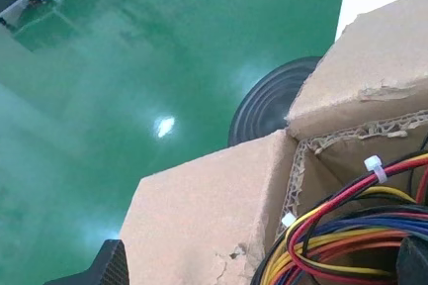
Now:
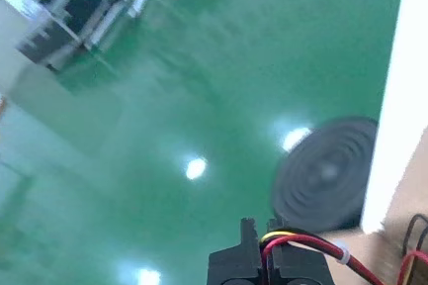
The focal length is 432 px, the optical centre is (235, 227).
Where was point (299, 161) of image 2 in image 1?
[255, 105]
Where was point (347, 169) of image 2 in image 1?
hidden
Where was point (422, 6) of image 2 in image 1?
out of view
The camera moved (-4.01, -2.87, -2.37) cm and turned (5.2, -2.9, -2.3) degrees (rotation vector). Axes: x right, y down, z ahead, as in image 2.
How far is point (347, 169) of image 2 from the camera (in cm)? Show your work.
In image 1: hidden, so can't triangulate
Depth ≈ 92.0 cm
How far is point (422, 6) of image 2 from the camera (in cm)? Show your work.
In image 1: out of view, so can't triangulate
Depth ≈ 72.7 cm
